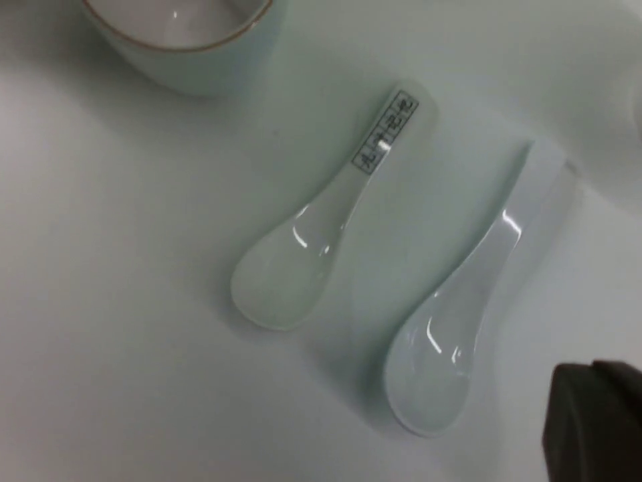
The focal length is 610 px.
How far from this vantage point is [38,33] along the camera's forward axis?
29.2 cm

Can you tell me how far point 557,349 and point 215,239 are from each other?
0.546 feet

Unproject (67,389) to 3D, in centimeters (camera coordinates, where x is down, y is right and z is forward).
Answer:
(6.4, -10.9, 27.3)

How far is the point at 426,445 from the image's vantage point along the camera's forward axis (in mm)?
270

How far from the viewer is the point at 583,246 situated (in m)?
0.282

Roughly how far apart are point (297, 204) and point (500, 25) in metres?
0.133

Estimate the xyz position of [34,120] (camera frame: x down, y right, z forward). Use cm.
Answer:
(-5.4, -12.9, 28.7)

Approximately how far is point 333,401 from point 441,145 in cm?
13.0

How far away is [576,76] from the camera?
29.2 cm

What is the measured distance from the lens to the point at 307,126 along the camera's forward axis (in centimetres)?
28.8

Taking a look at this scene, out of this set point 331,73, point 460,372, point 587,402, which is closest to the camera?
point 587,402

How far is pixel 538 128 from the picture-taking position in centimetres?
28.9

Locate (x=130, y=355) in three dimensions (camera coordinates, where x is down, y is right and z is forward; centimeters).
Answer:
(5.0, -8.3, 27.5)

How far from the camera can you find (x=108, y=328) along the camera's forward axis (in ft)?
0.907

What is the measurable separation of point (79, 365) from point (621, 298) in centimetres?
24.9

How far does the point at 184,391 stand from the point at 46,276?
0.261ft

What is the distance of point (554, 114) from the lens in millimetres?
289

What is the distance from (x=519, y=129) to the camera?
0.288 meters

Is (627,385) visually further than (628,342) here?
No

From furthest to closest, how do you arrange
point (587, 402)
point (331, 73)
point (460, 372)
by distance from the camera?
point (331, 73), point (460, 372), point (587, 402)

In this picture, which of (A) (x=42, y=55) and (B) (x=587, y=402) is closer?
(B) (x=587, y=402)

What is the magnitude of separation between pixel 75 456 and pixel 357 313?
13.5 centimetres

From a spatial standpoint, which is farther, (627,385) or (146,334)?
(146,334)
